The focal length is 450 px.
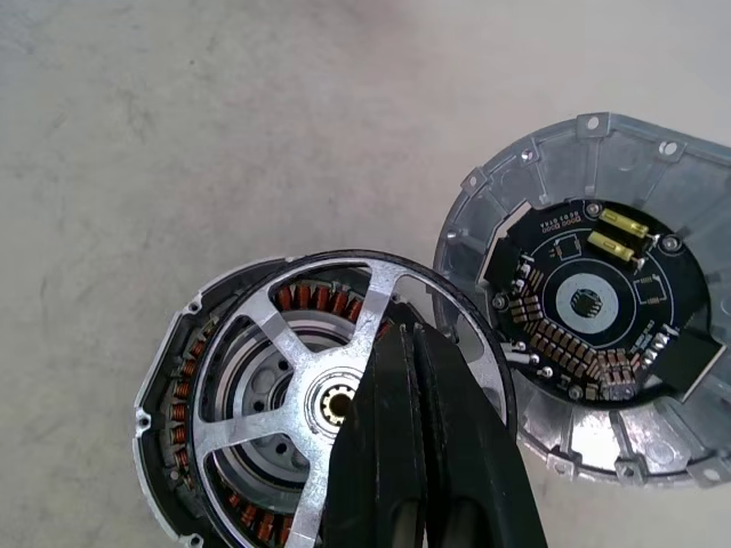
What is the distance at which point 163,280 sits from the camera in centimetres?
17.6

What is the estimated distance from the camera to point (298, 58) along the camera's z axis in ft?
0.735

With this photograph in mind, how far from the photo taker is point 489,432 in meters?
0.067

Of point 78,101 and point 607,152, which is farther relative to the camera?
point 78,101

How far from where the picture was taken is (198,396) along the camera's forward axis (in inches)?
4.39

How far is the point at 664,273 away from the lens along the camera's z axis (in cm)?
11.1

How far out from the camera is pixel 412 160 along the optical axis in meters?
0.215

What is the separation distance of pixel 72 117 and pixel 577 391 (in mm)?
219

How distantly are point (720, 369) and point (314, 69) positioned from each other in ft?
0.667

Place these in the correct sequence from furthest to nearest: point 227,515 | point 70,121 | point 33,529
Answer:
1. point 70,121
2. point 33,529
3. point 227,515

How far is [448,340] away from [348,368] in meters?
0.029

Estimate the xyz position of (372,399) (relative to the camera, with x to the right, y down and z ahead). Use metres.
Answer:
(0.002, 0.020, 0.071)

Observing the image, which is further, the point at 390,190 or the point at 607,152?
the point at 390,190

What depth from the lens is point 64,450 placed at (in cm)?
14.9

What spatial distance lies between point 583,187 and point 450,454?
0.079m

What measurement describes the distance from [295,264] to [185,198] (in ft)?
0.325

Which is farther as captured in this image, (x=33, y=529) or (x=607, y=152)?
(x=33, y=529)

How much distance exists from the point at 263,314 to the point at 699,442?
108 mm

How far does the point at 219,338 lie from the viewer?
112 millimetres

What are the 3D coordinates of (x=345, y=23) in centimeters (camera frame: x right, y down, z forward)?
(-0.8, -13.1, 23.4)

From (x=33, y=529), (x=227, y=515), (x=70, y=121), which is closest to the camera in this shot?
(x=227, y=515)

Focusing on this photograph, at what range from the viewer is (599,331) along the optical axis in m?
0.122

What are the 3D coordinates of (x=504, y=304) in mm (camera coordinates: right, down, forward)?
(42, 9, 129)
